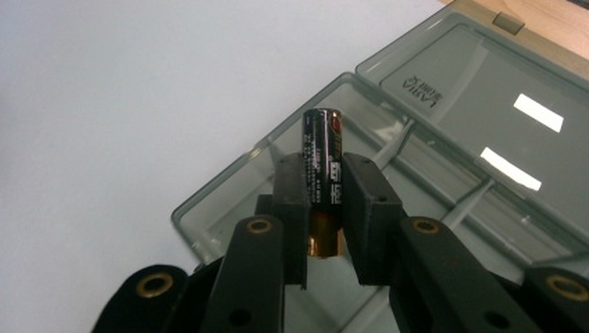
(1) From where the camera sits, does the box seen at (x=229, y=214) lie nearer than the single battery seen at (x=322, y=160)?
Solution: nope
(2) Depth of pixel (x=414, y=240) from the viewer?
Solution: 2.6 inches
(3) i need the depth for pixel (x=243, y=161)
Solution: 6.5 inches
(4) Is it the case that pixel (x=371, y=71) is closer to the camera than pixel (x=235, y=77)?
Solution: yep
(5) Q: distance between pixel (x=179, y=90) and the box seen at (x=229, y=214)?
Solution: 4.4 inches
(6) Of pixel (x=238, y=168) and pixel (x=179, y=90), which sits deeper in the scene?
Solution: pixel (x=179, y=90)
(7) Kindly provide the distance between the single battery seen at (x=322, y=160) and pixel (x=238, y=168).
Solution: 3.0 inches
(8) How far is pixel (x=99, y=79) from where the picture was taken?
Solution: 9.7 inches
